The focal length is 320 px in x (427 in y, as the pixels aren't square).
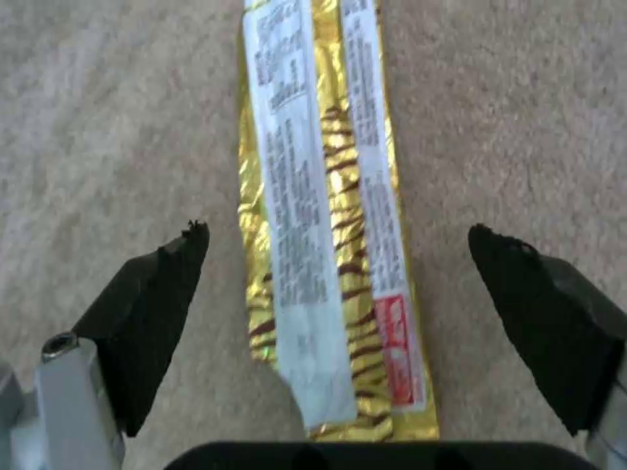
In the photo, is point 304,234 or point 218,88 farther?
point 218,88

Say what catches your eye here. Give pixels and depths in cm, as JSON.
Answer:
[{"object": "gold wrapper", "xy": [330, 215], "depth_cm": 12.4}]

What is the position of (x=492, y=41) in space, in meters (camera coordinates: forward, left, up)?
(0.137, -0.077, 0.063)

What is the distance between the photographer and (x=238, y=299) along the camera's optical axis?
14.3 centimetres

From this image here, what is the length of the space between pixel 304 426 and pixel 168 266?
74 mm

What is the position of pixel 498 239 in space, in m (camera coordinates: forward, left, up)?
(0.106, -0.061, -0.001)

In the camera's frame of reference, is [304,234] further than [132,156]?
No

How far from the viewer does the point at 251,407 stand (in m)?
0.14

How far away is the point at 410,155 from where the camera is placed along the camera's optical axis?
0.448ft

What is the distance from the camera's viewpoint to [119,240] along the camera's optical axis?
159 millimetres

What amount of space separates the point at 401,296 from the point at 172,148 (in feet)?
0.40

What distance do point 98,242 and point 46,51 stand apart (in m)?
0.10

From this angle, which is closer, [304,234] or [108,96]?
[304,234]

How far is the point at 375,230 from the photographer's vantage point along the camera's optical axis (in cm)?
12.5

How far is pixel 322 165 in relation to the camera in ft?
0.41

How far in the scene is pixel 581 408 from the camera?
0.08 m

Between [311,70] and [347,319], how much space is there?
3.02 inches

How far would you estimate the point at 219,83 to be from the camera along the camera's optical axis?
0.16 meters
